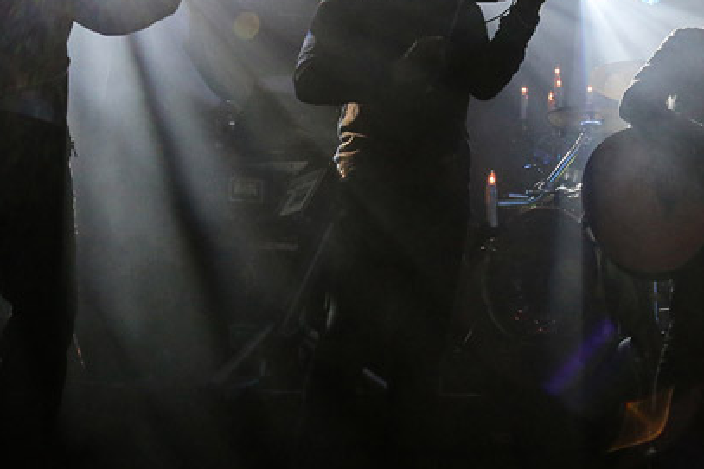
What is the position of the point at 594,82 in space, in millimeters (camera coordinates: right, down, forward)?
(1433, -900, 7035)

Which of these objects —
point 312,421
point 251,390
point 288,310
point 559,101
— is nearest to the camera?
point 312,421

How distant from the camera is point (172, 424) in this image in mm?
4494

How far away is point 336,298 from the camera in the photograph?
3.46 metres

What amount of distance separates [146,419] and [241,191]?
93.5 inches

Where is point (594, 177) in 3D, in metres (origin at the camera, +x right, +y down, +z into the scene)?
(0.95, -0.22, 4.66)

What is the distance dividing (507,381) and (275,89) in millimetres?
2848

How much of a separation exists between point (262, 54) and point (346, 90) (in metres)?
5.97

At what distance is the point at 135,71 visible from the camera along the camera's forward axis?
7197 mm

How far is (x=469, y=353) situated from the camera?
5.53m

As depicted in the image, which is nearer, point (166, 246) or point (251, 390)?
point (251, 390)

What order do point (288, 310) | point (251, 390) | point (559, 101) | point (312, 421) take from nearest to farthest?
point (312, 421), point (251, 390), point (288, 310), point (559, 101)

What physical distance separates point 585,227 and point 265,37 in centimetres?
495

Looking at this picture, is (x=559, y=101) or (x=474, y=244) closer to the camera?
(x=474, y=244)

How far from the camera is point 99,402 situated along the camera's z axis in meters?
4.37

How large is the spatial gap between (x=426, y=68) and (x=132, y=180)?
3.16 meters

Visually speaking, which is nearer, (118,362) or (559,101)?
(118,362)

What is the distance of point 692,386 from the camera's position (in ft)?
13.4

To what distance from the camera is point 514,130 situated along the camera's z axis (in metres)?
9.59

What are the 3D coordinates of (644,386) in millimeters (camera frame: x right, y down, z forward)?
(1282, 665, 5286)

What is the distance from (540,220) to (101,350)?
234cm

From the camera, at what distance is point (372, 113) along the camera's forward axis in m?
3.42

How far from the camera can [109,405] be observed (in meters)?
4.38
